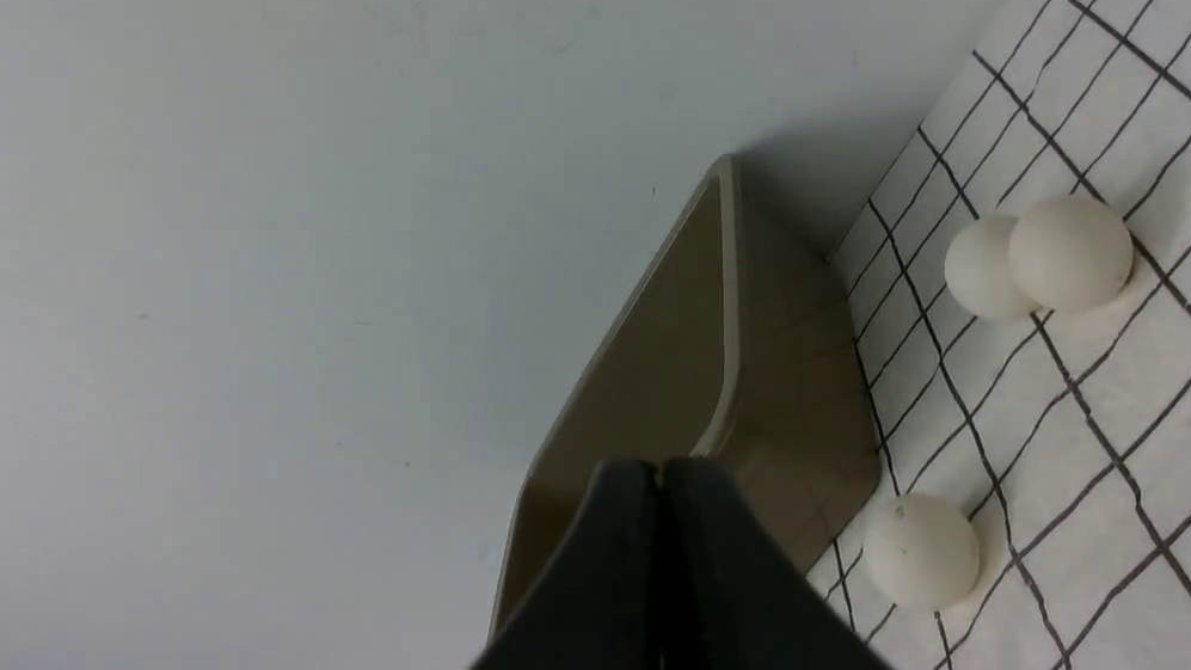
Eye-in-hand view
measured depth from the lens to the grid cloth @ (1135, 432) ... 34.8 cm
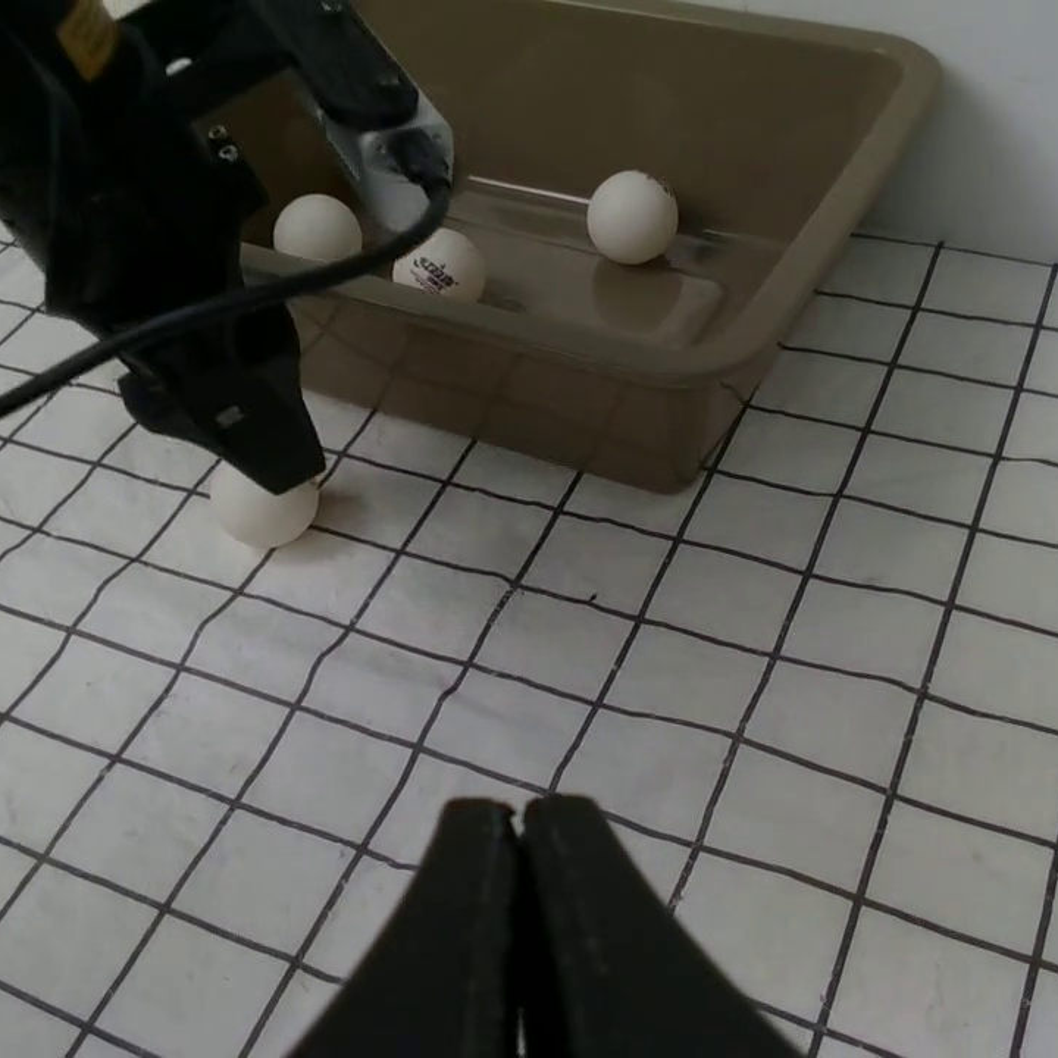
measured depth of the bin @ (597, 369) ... 44.1 cm
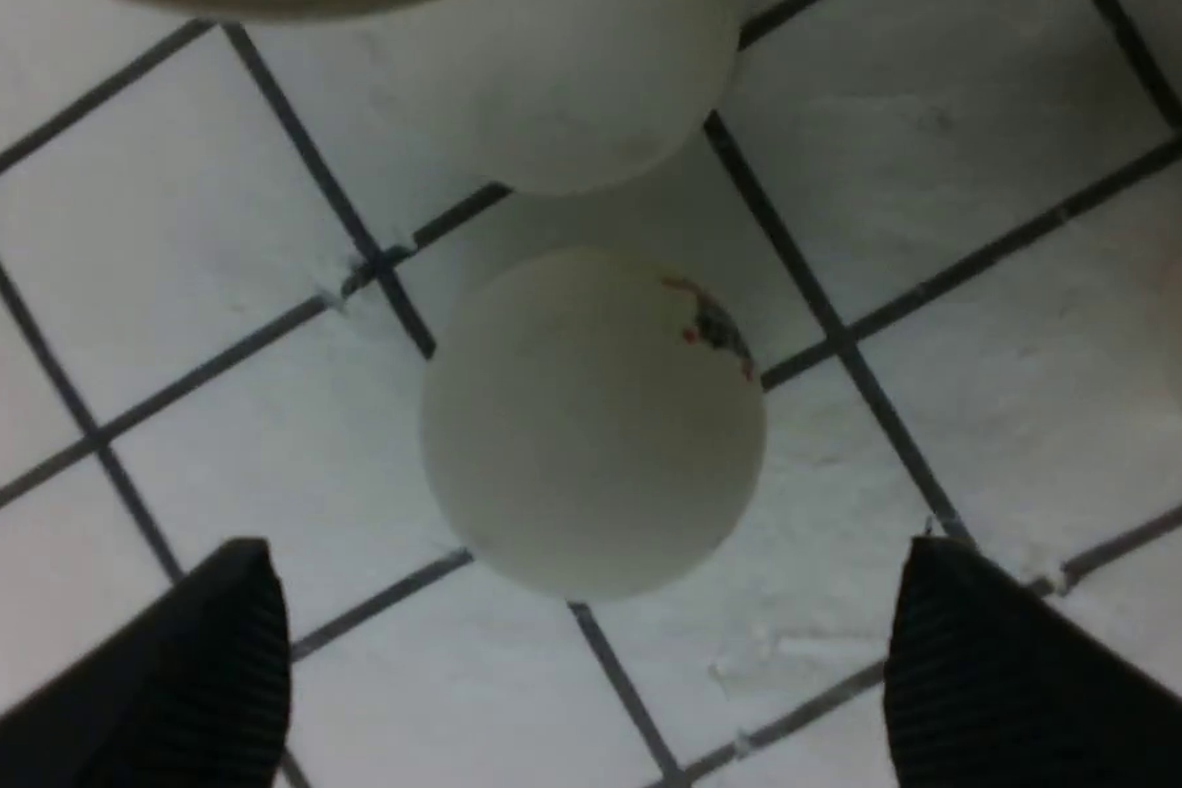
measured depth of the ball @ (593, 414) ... 11.6 cm
